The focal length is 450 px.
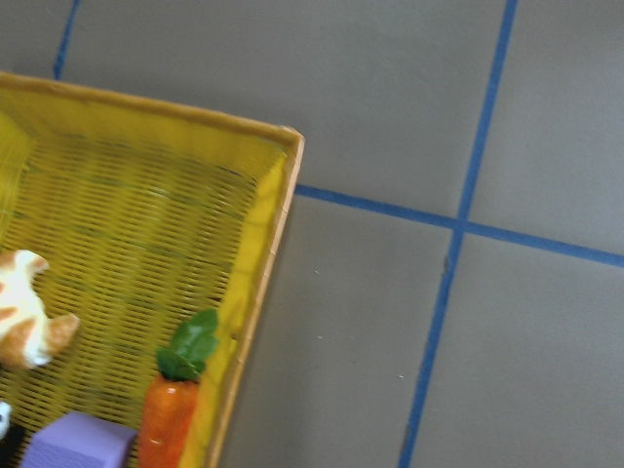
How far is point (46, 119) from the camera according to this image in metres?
0.393

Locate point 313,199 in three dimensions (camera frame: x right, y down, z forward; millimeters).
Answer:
(0, -30, 405)

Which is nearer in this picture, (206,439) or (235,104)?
(206,439)

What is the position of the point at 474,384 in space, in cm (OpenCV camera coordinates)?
(13.9, 13.1, 38.8)

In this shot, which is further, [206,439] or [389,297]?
[389,297]

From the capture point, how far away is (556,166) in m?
0.398

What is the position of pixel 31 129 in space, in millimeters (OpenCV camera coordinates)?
(-253, -93, 405)

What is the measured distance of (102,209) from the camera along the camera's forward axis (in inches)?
16.04

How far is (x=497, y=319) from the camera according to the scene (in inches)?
15.38

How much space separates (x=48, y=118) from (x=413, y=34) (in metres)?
0.334

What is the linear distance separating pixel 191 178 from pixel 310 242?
0.396ft

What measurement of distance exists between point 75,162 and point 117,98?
0.099 m

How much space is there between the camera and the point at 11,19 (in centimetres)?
43.2

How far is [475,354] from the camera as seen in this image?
389 mm

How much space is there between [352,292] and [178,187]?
0.593ft

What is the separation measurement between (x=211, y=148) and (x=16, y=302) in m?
0.207

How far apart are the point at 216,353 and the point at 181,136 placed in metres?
0.182

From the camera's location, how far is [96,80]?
0.424 meters

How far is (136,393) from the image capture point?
15.40 inches

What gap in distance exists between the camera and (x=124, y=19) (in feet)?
1.401
